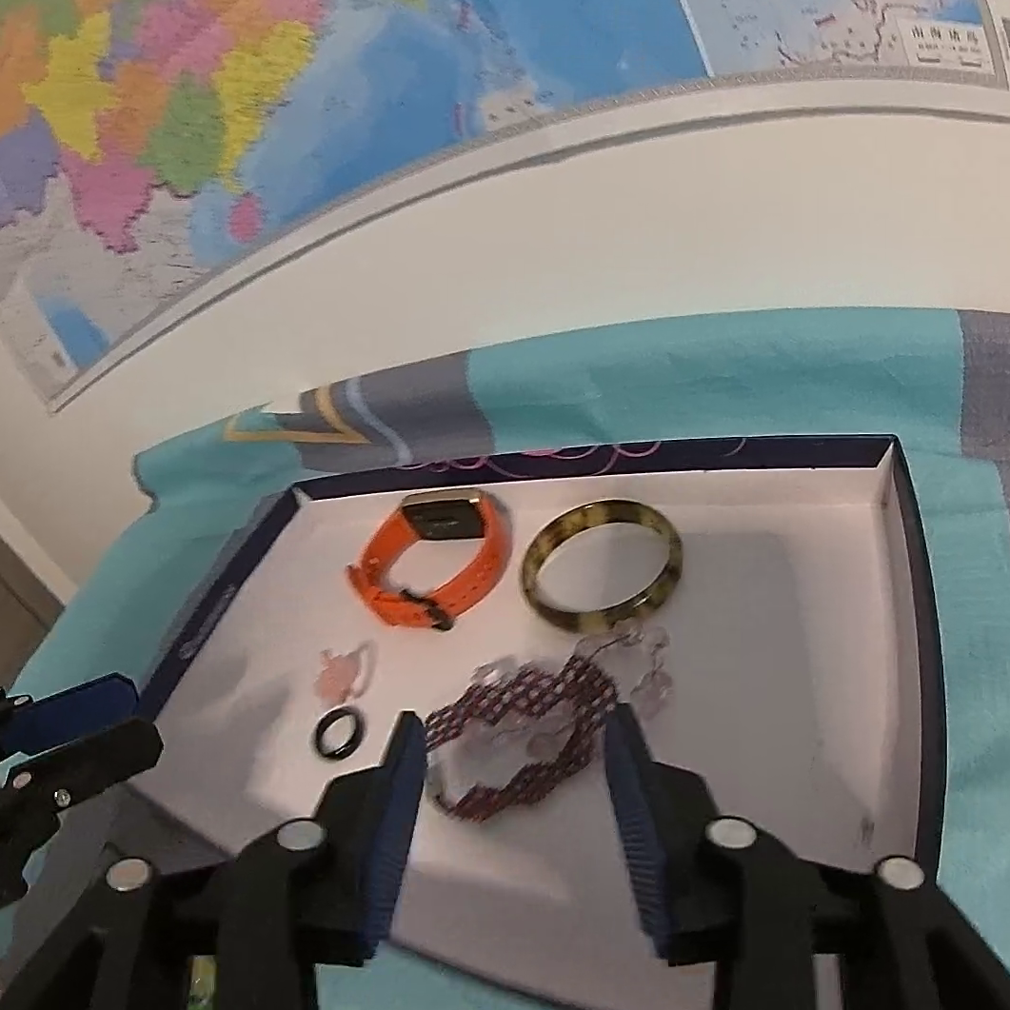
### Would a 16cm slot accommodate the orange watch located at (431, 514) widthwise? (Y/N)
Y

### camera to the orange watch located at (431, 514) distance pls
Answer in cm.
Somewhere near 25.4cm.

